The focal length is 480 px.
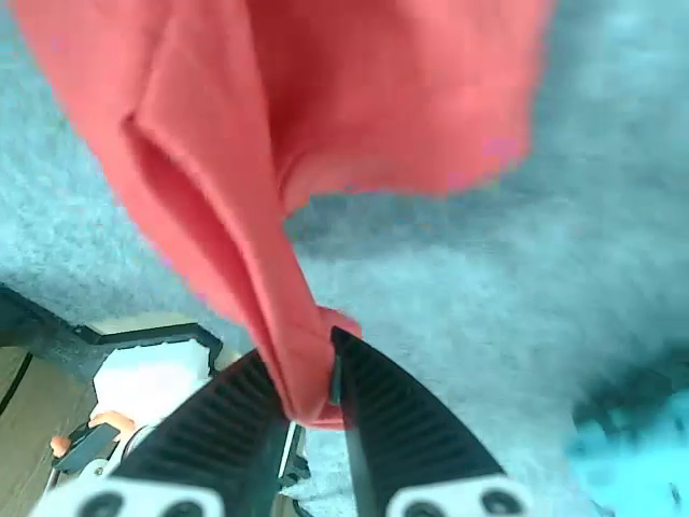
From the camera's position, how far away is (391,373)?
115 mm

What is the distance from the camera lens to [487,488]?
7.5cm

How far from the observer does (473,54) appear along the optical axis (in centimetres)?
12.0

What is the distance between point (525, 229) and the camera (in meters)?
0.165

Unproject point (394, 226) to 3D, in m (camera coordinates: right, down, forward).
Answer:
(0.014, -0.012, 0.173)

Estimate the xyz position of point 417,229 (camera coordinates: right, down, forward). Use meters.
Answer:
(0.022, -0.010, 0.172)

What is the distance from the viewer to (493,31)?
0.117 m

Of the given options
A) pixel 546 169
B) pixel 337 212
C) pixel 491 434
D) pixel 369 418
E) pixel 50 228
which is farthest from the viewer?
pixel 491 434

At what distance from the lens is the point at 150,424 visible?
0.249 metres

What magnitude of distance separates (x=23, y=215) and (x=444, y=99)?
17.5cm

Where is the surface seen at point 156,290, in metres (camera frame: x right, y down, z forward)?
(-0.087, 0.014, 0.214)

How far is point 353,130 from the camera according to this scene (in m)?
0.136

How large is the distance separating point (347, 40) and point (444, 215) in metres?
0.068

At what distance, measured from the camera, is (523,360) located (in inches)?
8.08

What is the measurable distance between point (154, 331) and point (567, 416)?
198 millimetres

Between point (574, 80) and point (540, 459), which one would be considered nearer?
point (574, 80)

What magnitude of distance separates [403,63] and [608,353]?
145mm

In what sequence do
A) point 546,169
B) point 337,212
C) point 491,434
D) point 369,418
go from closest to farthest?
point 369,418 < point 546,169 < point 337,212 < point 491,434

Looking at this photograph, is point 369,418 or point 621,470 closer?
point 369,418

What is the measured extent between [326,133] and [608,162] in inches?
3.33

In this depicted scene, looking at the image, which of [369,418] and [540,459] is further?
[540,459]

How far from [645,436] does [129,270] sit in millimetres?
207

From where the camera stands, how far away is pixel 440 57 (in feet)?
0.397
